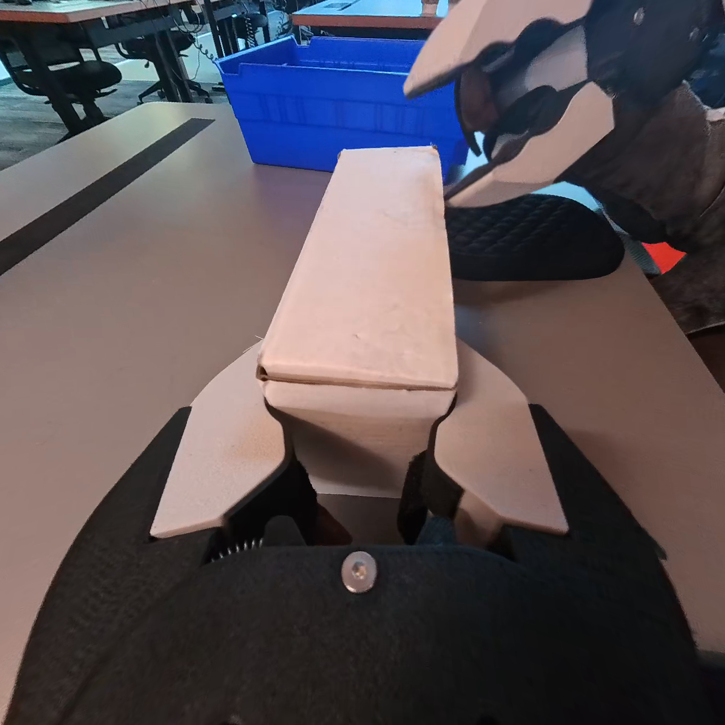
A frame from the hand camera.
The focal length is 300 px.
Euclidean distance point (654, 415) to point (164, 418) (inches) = 11.8
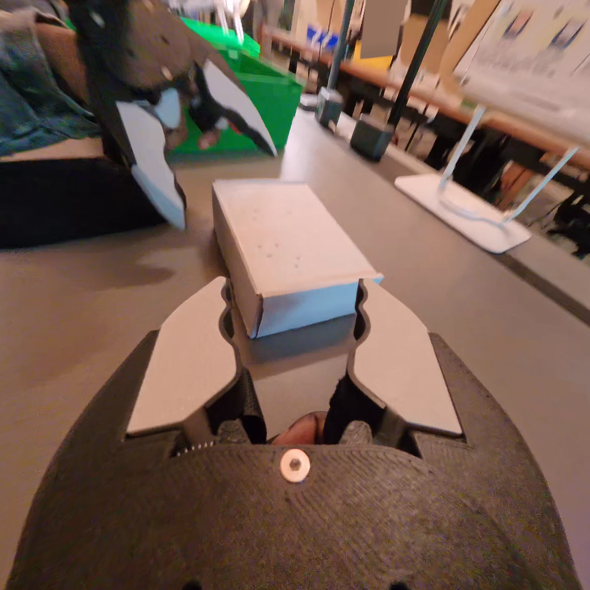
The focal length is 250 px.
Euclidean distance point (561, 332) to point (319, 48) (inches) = 110.5
